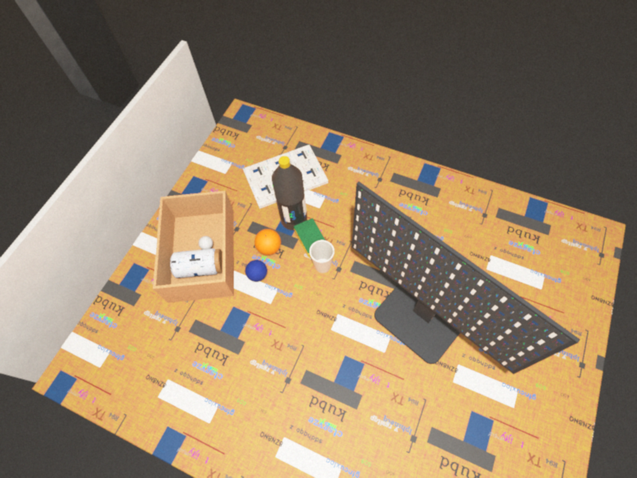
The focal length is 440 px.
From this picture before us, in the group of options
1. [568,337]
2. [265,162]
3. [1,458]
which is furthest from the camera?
[1,458]

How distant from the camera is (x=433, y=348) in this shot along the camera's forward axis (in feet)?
3.99

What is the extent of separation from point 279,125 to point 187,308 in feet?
2.42

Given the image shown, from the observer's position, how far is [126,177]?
1496 mm

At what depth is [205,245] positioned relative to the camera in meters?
1.32

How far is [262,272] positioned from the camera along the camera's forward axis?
1.29 metres

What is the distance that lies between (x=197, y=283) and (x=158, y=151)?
64.7cm

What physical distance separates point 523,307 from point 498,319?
0.11 meters

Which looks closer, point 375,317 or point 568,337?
point 568,337

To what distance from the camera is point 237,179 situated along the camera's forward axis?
150.8cm

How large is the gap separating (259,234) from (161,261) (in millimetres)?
294

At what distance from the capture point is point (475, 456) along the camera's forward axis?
1.10 metres

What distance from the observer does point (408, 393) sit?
1.17 metres

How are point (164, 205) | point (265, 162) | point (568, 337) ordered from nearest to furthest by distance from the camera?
1. point (568, 337)
2. point (164, 205)
3. point (265, 162)

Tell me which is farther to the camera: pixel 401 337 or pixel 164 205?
pixel 164 205

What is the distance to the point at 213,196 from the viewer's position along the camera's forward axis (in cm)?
135.3

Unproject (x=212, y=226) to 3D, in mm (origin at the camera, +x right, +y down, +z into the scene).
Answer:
(-346, -40, 1424)

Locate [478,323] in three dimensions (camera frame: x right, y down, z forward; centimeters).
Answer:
(36.4, 19.2, 99.9)

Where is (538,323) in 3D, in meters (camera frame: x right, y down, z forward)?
(0.414, 0.160, 0.823)

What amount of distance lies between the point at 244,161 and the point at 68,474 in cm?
153.5

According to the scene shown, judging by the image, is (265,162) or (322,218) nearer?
(322,218)

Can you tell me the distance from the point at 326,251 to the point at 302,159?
385 millimetres

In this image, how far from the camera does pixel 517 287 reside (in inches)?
51.08
